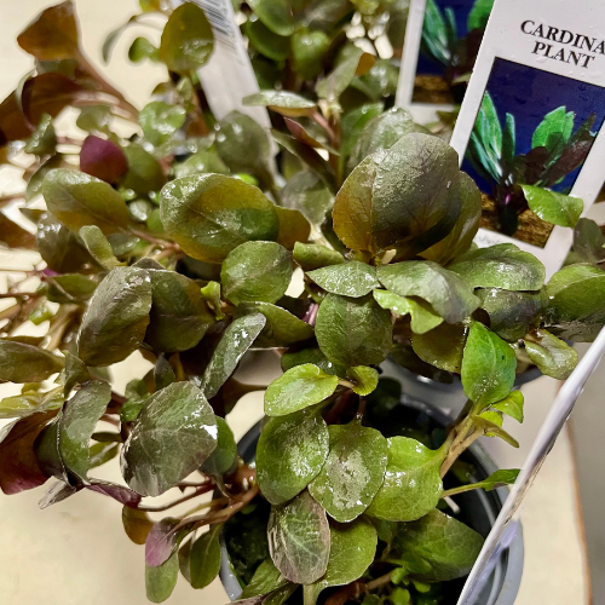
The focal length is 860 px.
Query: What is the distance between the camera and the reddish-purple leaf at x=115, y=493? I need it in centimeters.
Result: About 19.0 centimeters.
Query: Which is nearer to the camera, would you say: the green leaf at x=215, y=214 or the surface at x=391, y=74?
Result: I'd say the green leaf at x=215, y=214.
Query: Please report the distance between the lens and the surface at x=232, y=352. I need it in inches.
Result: 7.1 inches, roughly.
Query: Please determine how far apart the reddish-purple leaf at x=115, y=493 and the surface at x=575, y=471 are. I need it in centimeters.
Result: approx 17.2 centimeters
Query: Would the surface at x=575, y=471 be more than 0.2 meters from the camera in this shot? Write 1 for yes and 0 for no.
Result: 1
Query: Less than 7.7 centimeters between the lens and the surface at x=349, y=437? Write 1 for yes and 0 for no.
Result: 0
